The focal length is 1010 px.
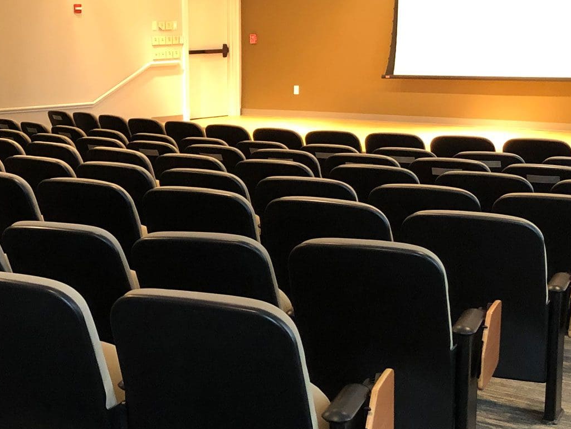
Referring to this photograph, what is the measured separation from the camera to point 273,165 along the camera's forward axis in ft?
19.7

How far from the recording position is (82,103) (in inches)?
578

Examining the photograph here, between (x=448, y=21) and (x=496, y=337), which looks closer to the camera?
(x=496, y=337)

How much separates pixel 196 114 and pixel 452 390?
558 inches

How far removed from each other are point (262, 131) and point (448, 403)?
19.3 feet

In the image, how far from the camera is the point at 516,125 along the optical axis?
1496 cm

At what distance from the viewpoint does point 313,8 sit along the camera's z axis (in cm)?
1650

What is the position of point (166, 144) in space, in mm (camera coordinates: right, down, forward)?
(-901, -527, 7578)

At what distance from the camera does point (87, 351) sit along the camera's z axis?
7.90 ft

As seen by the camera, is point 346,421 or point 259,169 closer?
point 346,421

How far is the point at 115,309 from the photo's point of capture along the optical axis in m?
2.32

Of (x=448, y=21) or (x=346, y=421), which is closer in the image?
(x=346, y=421)

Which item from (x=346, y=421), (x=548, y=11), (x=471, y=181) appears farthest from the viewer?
(x=548, y=11)

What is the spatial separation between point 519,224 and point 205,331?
171 cm

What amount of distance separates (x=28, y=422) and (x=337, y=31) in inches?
561

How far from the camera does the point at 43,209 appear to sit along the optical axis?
15.6 feet

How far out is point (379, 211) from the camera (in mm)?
3759

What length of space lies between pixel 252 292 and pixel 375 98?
13321 mm

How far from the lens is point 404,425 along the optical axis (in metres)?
3.25

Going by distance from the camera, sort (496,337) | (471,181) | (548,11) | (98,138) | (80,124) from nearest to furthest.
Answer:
(496,337) → (471,181) → (98,138) → (80,124) → (548,11)

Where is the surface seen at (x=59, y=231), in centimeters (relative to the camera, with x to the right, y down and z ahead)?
(-75, 6, 328)

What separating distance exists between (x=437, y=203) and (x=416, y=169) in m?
1.57

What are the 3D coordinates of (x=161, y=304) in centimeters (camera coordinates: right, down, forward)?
(-28, 20, 227)
